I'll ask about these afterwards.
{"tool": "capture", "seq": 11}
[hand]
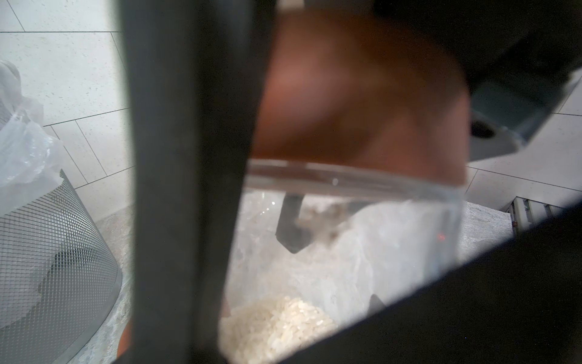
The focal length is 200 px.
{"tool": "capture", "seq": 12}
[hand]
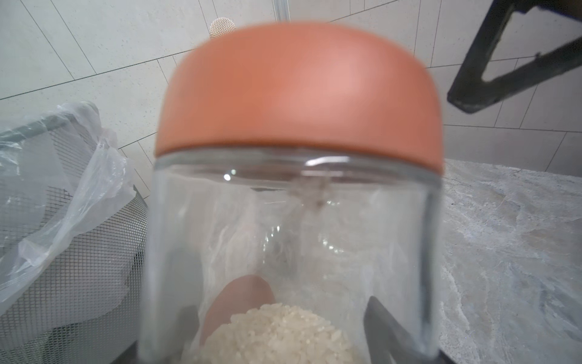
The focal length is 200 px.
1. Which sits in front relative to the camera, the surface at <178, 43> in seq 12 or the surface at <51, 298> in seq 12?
The surface at <51, 298> in seq 12
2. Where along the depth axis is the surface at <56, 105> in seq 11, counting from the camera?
0.382 m
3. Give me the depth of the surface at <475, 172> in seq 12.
0.412 m
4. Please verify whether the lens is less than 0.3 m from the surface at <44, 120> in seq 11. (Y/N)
N
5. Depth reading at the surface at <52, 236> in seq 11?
0.218 m
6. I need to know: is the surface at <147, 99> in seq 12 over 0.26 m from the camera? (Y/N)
Y
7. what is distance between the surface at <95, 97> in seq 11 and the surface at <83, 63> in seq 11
0.057 m
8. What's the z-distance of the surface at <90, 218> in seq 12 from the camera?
0.200 m
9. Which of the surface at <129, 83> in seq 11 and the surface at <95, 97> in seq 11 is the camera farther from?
The surface at <95, 97> in seq 11
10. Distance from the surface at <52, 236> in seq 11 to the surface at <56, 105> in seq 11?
0.312 m
